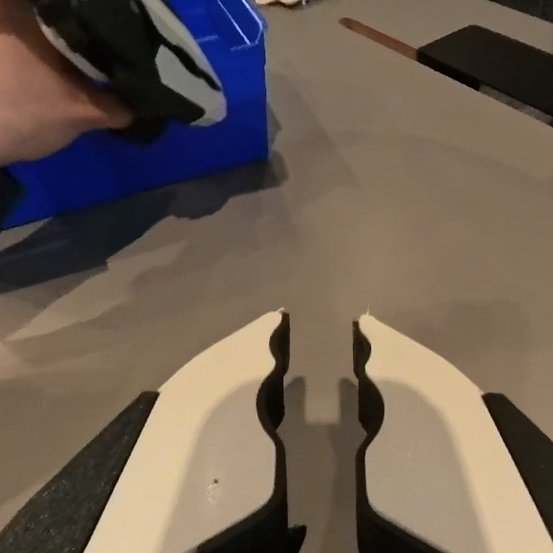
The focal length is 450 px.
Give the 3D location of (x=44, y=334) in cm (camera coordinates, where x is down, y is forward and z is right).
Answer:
(4.3, 31.4, -15.3)

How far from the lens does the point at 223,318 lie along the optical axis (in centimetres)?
30.5

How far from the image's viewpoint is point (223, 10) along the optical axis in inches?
17.79

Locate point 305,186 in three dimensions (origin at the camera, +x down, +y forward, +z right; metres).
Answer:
(-0.070, 0.392, 0.027)

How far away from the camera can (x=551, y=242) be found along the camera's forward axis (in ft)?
1.039

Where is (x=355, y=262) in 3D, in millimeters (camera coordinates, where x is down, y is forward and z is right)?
(-7, 327, 59)

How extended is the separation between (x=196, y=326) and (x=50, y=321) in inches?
4.00

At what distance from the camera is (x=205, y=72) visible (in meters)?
0.321

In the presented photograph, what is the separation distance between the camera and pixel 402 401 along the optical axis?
0.086 metres

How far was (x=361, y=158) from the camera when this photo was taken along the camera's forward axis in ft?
1.346

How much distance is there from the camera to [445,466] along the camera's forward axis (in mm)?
69

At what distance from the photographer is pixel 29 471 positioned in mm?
247

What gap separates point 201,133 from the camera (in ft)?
1.271
